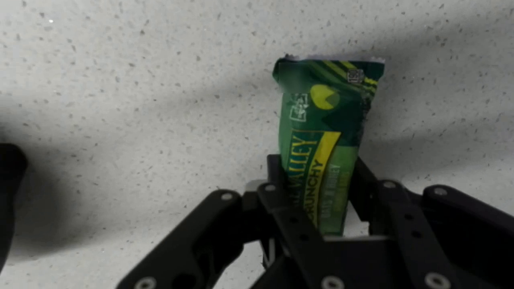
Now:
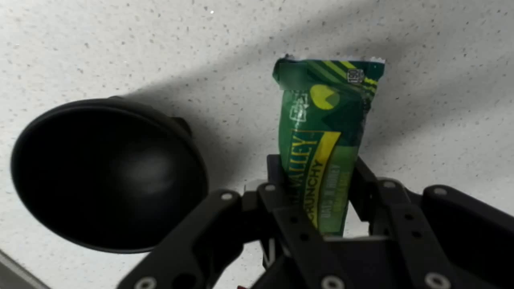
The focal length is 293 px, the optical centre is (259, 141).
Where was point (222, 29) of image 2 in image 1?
[65, 44]
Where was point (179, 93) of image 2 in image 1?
[10, 114]
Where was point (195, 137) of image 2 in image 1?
[35, 170]
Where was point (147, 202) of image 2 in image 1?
out of view
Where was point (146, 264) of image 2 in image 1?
on the gripper
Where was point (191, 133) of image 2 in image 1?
[28, 165]
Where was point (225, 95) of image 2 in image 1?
[73, 125]
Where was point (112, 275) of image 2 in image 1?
out of view
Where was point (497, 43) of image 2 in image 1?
[402, 113]
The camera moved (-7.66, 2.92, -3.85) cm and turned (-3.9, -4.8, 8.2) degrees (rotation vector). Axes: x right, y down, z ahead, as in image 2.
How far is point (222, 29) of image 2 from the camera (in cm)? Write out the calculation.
In image 1: (65, 44)
Lens distortion: small
Without the rotation = (65, 44) rotated by (3.9, 4.8, -8.2) degrees = (82, 54)
Parallax in x = 82 - 222 = -140 px
Pixels from centre = 82 - 259 = -177 px
Depth = (focal length · move right - pixels from centre · move ahead) / parallax = (293 · (-7.66) - (-177) · (-3.85)) / (-140) = (-2244.38 - 681.45) / (-140) = -2925.83 / (-140) = 20.9 cm
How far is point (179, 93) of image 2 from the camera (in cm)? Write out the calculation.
In image 1: (10, 114)
Lens distortion: small
Without the rotation = (10, 114) rotated by (3.9, 4.8, -8.2) degrees = (46, 128)
Parallax in x = 46 - 179 = -133 px
Pixels from centre = 46 - 259 = -213 px
Depth = (focal length · move right - pixels from centre · move ahead) / parallax = (293 · (-7.66) - (-213) · (-3.85)) / (-133) = (-2244.38 - 820.05) / (-133) = -3064.43 / (-133) = 23.0 cm
